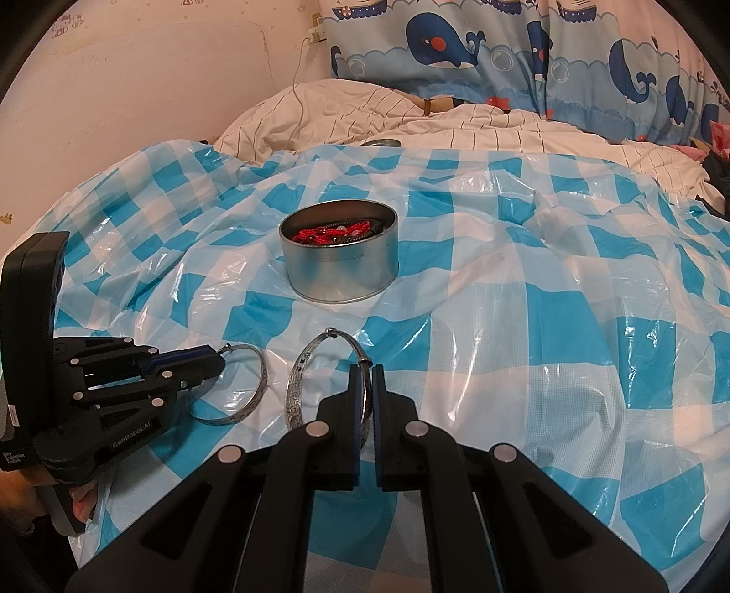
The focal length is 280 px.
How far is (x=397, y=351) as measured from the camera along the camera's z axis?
15.4 centimetres

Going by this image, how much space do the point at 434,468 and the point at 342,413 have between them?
37mm

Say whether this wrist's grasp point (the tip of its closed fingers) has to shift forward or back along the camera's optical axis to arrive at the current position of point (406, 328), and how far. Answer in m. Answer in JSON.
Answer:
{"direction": "forward", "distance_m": 0.036}

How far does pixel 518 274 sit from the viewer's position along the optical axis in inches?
6.14

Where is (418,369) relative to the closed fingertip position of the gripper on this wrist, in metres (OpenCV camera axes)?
(0.027, -0.002, 0.017)

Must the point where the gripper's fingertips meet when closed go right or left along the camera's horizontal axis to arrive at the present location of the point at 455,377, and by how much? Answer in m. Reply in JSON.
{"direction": "right", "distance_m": 0.045}

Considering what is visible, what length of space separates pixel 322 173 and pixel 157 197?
294 millimetres

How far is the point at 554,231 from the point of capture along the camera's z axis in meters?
0.211

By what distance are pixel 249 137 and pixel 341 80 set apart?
494 mm

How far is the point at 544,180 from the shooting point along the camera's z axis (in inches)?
12.65

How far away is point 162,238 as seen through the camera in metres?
0.360

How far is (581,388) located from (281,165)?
0.630 metres

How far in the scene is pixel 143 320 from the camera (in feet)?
0.805

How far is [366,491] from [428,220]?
269 mm

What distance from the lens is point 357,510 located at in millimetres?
100

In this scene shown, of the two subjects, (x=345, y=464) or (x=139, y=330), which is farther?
(x=139, y=330)

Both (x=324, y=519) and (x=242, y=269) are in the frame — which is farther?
(x=242, y=269)

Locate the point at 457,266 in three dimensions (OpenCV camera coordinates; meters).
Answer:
(0.074, -0.032, 0.217)

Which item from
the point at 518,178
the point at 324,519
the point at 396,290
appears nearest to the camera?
the point at 324,519

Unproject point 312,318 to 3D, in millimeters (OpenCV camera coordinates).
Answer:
(-38, 9, 195)

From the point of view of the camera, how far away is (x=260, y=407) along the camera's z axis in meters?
0.156

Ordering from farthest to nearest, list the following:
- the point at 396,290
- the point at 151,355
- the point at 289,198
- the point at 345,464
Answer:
1. the point at 289,198
2. the point at 396,290
3. the point at 151,355
4. the point at 345,464

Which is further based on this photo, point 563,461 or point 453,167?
point 453,167

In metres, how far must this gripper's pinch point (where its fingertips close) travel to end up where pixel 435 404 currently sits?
0.037

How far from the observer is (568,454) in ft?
0.276

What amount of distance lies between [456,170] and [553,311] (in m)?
0.363

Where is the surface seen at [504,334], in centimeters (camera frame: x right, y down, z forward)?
(7.2, 1.5, 13.4)
